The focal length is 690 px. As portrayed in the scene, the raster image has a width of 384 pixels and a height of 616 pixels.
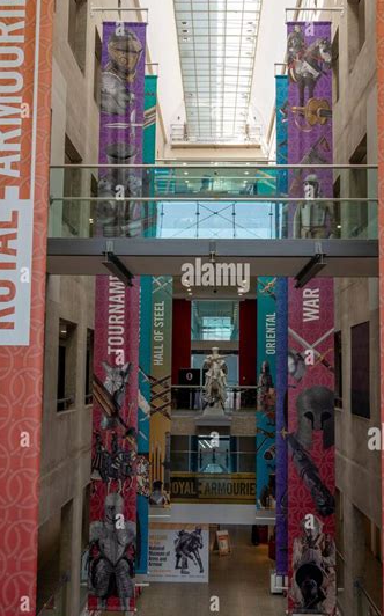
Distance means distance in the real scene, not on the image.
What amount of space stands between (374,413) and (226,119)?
29946 mm

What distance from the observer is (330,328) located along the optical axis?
40.6ft

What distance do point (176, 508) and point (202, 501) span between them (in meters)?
0.79

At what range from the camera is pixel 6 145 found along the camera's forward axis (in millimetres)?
8321

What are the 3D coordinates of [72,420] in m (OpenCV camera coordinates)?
(-2.43, 2.30, 14.18)

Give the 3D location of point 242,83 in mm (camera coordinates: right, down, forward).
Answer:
(2463, -10943, 33703)

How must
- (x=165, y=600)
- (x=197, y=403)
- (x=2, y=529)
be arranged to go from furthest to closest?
(x=197, y=403) → (x=165, y=600) → (x=2, y=529)

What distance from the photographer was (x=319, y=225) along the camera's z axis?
10.0 m

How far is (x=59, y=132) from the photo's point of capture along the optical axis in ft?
39.9

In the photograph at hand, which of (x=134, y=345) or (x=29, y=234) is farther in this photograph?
(x=134, y=345)

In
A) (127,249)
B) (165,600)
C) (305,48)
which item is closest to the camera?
(127,249)

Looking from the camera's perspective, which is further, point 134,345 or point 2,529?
point 134,345

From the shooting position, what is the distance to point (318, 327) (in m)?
12.4

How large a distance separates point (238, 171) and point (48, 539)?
7.56 metres

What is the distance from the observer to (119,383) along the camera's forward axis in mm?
13122

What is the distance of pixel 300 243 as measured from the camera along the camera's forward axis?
9.91 metres

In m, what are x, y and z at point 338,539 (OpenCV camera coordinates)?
(3.17, 4.99, 14.88)

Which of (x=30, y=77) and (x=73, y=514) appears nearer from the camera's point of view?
(x=30, y=77)

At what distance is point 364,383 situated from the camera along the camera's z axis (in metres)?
12.5

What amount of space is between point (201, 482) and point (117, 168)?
12.1m

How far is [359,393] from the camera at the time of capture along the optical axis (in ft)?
42.4

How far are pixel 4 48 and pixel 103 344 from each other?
20.3ft

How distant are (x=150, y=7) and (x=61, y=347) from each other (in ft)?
49.4
